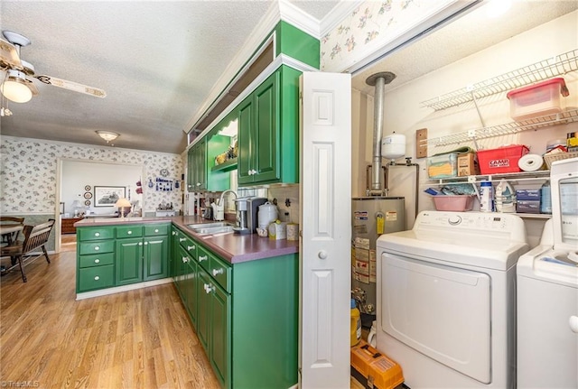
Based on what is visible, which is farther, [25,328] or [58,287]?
[58,287]

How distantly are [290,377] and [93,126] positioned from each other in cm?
474

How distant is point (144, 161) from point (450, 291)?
6419 millimetres

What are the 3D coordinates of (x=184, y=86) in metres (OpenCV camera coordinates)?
(-1.16, -1.20, 2.50)

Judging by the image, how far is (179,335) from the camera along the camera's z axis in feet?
6.66

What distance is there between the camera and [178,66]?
2111 millimetres

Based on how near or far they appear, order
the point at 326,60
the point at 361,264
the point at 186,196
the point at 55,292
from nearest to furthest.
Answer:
the point at 326,60, the point at 361,264, the point at 55,292, the point at 186,196

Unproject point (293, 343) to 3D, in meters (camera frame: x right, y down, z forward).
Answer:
(0.03, 0.96, 1.44)

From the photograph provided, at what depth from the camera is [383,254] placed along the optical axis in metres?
1.59

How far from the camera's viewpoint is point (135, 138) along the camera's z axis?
4555mm

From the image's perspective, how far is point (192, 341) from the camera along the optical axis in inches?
76.7

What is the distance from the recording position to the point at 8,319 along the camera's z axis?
2271 millimetres

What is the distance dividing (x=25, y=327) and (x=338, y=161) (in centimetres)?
326

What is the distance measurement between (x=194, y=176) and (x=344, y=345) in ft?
10.7

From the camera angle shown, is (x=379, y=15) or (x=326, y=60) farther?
(x=326, y=60)

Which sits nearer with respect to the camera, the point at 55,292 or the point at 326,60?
the point at 326,60

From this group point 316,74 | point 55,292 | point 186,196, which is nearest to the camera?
point 316,74

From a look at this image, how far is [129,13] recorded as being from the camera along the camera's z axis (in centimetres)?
151

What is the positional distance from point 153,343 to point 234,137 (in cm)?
245

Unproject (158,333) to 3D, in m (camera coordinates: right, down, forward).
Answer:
(-1.19, 1.27, 2.06)

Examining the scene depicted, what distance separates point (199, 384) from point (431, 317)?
5.06ft

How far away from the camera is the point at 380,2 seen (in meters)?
1.27

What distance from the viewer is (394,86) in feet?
7.74
